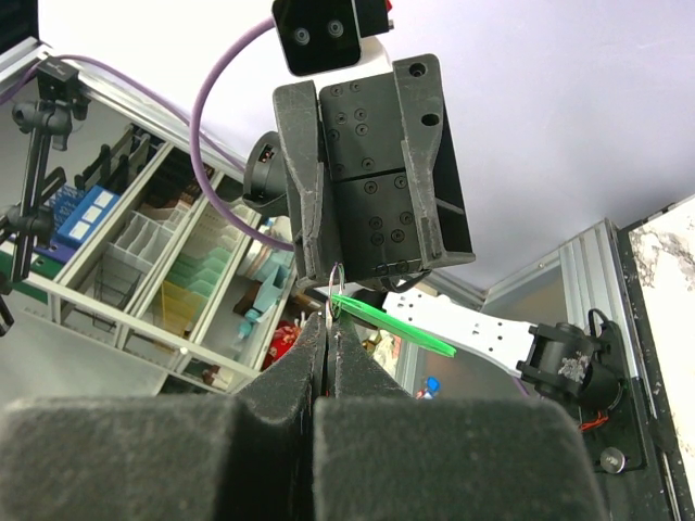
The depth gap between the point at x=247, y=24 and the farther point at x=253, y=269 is one thousand nine hundred fourteen millimetres.
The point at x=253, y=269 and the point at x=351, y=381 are two thousand four hundred seventy-four millimetres apart.
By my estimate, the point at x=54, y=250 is one thousand eight hundred eighty-eight millimetres from the camera.
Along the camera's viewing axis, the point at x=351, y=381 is eighty-five millimetres out.
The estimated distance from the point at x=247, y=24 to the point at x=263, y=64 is fifty-nine millimetres.
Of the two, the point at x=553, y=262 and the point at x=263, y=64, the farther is the point at x=553, y=262.
